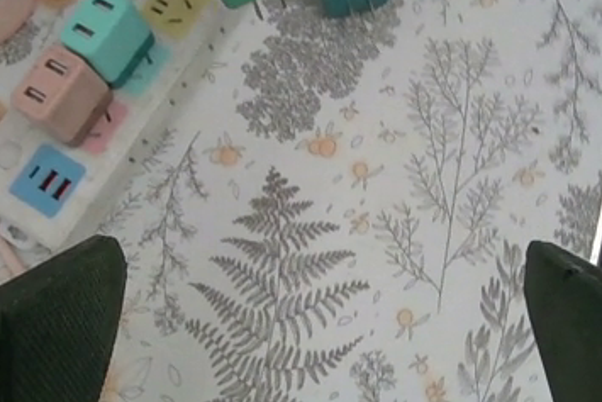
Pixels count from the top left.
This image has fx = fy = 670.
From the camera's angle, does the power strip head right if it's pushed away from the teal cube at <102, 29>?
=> no
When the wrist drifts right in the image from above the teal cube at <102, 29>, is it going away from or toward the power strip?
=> away from
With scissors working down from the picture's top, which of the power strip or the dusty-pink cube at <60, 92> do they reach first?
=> the dusty-pink cube
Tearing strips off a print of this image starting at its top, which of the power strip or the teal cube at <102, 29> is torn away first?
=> the teal cube
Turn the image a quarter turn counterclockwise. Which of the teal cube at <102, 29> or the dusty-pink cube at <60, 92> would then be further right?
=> the dusty-pink cube
